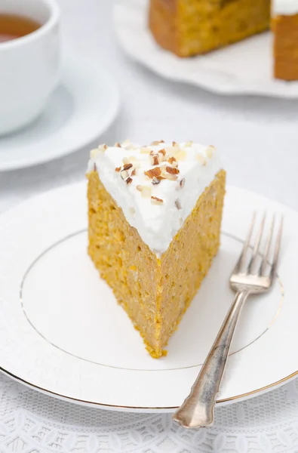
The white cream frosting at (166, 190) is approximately 5.8 cm in width.
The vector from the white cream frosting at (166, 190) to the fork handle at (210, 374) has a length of 8.9 cm.
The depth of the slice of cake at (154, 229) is 46.9 cm.
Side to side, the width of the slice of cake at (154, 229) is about 6.5 cm.
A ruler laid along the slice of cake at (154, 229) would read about 10.6 cm.
